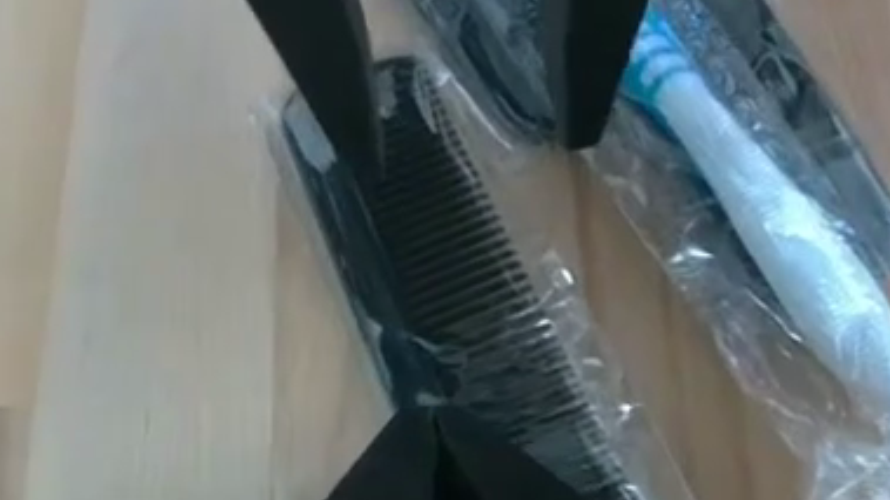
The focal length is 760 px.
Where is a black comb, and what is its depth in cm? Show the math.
Pixel: (456, 325)
Edges: (380, 369), (537, 289)
Apparent span = √((537 - 380)² + (369 - 289)²) = 176 px
Actual span ≈ 3.0 cm
Distance = focal length · actual span / apparent span = 760 · 3.0 / 176 = 13.0 cm
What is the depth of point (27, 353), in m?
0.14
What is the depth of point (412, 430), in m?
0.10
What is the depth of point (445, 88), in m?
0.14
